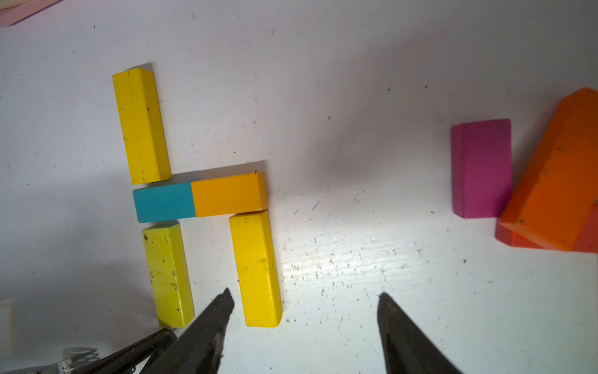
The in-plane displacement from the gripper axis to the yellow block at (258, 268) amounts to 3.4 cm to the left and 4.5 cm down.
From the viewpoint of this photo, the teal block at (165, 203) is 18.0 cm away.
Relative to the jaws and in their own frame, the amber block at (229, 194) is 5.7 cm to the left, 0.7 cm up and 8.5 cm forward.
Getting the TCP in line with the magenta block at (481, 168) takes 11.9 cm to the right and 3.6 cm up.
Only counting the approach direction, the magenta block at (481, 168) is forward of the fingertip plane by 6.6 cm.
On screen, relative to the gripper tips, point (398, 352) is lower.
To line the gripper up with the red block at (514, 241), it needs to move 14.2 cm to the right.
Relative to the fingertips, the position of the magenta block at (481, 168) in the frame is higher.
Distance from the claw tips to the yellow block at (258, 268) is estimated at 8.4 cm.
